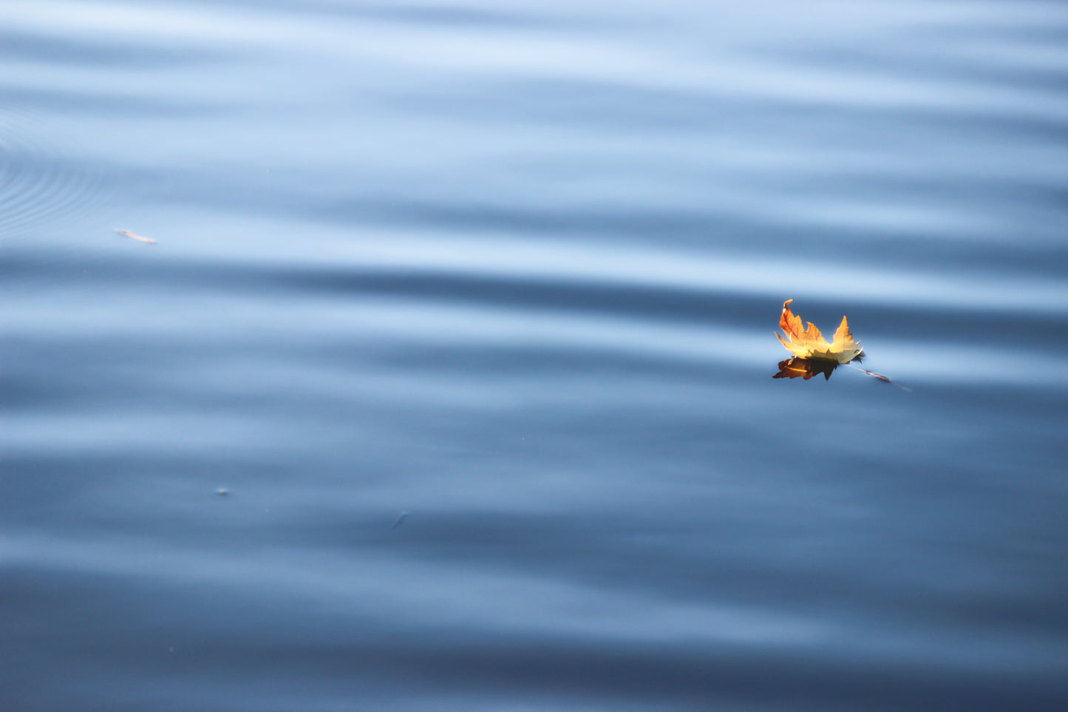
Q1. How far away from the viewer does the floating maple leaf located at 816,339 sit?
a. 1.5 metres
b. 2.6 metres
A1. a.

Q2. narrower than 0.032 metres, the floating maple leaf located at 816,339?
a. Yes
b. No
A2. b.

